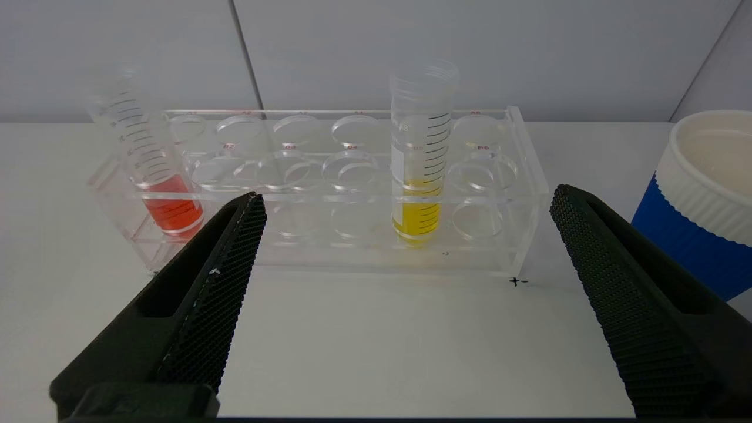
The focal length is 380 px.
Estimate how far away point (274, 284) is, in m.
0.238
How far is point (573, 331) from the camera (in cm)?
21.1
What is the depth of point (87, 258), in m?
0.258
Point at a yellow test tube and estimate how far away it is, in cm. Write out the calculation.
Position in the image: (420, 153)
Opposite edges: (392, 149), (447, 154)
Apparent span = sqrt((447 - 392)^2 + (154 - 149)^2) = 55 px
Physical span: about 2.6 cm
Depth = focal length * physical span / apparent span = 380 * 2.6 / 55 = 18.0 cm
